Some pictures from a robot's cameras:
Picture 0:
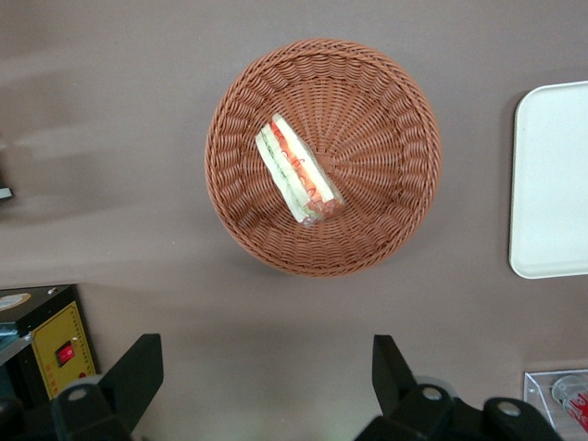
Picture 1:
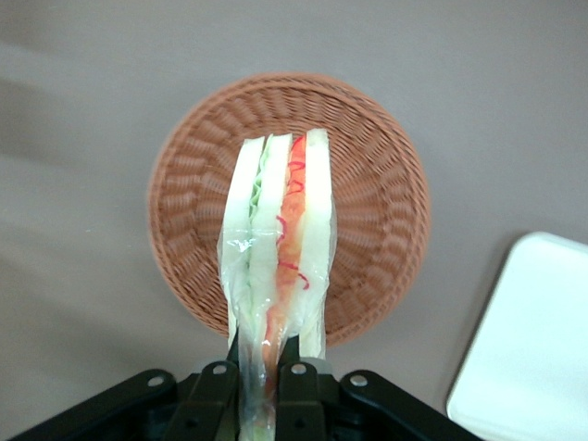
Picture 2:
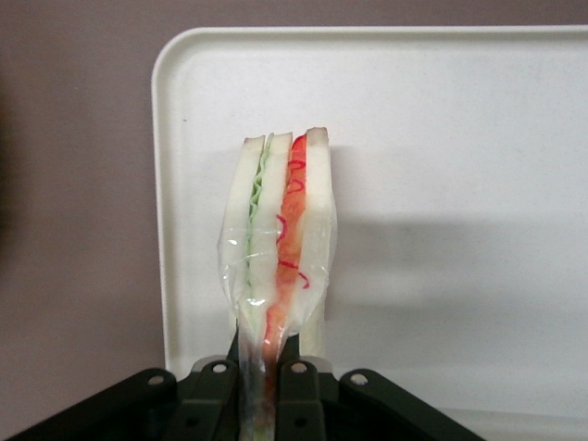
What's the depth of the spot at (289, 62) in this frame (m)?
0.223 m
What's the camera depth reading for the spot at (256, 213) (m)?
0.170 m
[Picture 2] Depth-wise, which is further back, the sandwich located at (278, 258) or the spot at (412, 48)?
The spot at (412, 48)
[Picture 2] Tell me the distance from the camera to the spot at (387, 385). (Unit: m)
0.106 m
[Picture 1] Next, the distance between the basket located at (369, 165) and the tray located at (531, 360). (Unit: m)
0.317 m
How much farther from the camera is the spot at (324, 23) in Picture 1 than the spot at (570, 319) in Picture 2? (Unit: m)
0.163 m
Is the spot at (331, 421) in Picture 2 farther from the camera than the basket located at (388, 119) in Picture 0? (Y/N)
N
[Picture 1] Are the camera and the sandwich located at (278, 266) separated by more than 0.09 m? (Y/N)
Y
